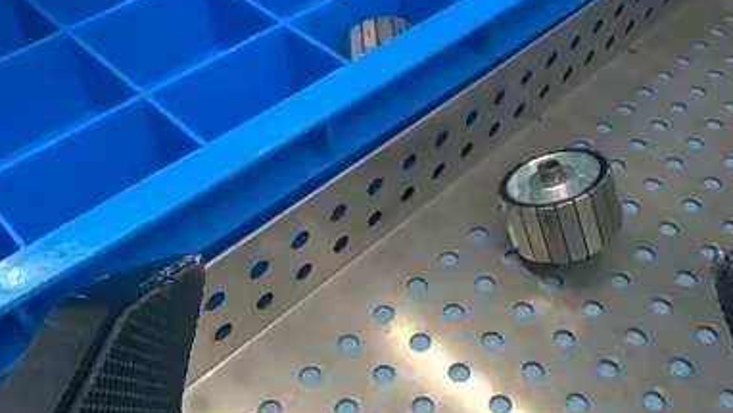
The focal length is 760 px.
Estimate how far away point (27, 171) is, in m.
0.233
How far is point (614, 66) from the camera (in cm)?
33.2
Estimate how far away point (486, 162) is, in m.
0.293
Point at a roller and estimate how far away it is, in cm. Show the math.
Position in the image: (559, 204)
Opposite edges: (504, 222), (614, 195)
Size in pixels = √((614 - 504)² + (222 - 195)²) = 113 px
Physical size ≈ 3.6 cm
Distance = focal length · physical size / size in pixels = 760 · 3.6 / 113 = 24.2 cm
